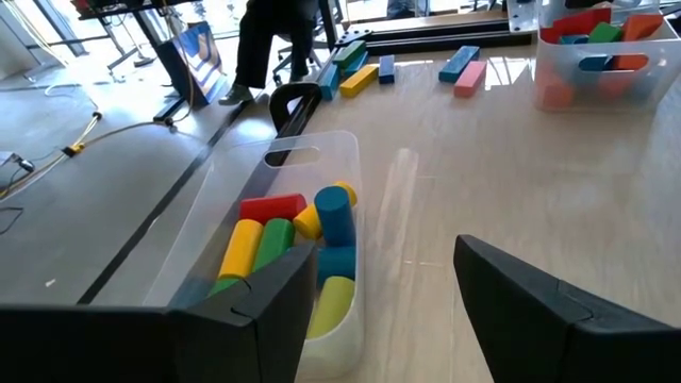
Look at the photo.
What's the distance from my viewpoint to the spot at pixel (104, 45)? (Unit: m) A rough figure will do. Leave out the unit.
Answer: 3.6
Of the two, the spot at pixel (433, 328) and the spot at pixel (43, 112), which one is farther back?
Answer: spot at pixel (43, 112)
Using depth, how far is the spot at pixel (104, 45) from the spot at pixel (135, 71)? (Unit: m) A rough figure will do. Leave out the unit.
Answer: 0.5
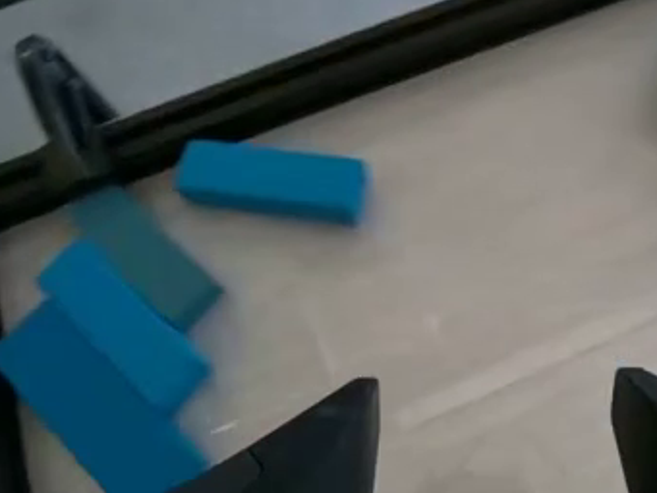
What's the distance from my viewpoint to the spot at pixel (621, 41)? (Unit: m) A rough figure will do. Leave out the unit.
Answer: 0.3
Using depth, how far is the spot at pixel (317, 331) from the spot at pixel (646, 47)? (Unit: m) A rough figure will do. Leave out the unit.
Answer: 0.2
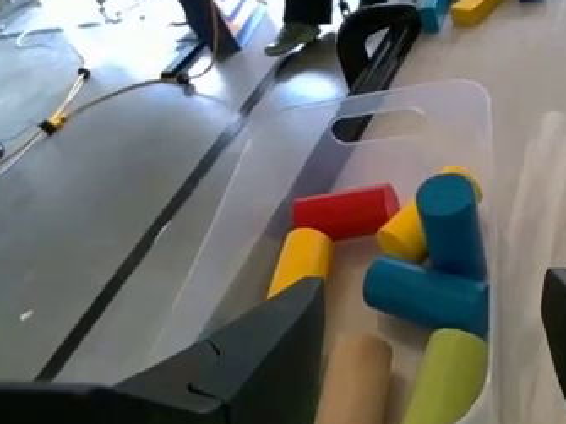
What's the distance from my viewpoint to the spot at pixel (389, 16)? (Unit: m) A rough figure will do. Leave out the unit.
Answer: 0.5
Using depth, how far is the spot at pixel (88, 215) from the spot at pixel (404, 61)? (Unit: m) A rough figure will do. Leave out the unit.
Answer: 2.0
